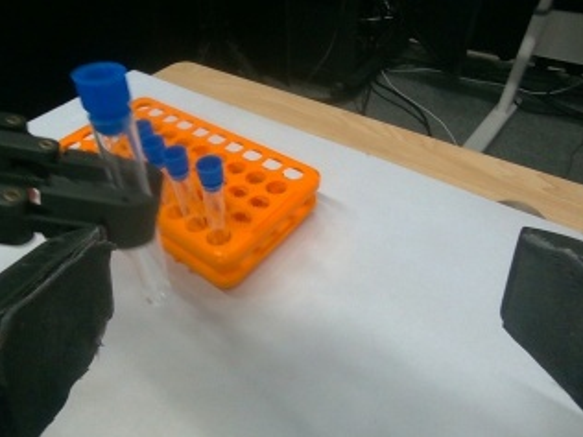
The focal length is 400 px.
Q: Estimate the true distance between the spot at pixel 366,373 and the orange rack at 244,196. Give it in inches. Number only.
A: 6.1
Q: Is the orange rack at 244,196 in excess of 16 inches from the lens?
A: no
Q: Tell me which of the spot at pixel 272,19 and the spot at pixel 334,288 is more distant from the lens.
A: spot at pixel 272,19
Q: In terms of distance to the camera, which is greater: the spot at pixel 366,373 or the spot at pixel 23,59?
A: spot at pixel 23,59
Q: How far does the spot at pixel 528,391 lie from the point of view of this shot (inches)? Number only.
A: 10.1
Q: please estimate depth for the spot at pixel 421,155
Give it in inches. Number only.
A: 18.2
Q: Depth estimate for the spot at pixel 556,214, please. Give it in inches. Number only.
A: 15.5
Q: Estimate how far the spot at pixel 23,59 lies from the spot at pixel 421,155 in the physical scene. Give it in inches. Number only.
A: 39.4
